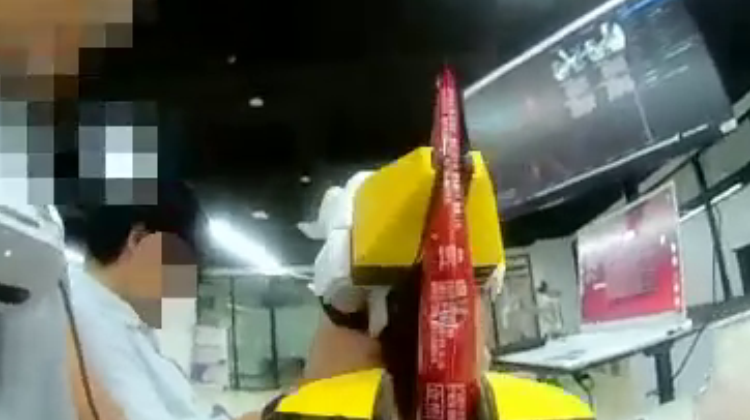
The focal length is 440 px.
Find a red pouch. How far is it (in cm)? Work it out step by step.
Location: (446, 317)
Opposite edges: (419, 315), (477, 315)
Apparent size = 477 - 419 = 58 px
Actual size: about 1.5 cm
Distance from the camera = focal length * actual size / apparent size = 440 * 1.5 / 58 = 11.4 cm
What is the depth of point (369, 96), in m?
3.25
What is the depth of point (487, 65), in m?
2.98
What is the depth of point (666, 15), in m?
0.72
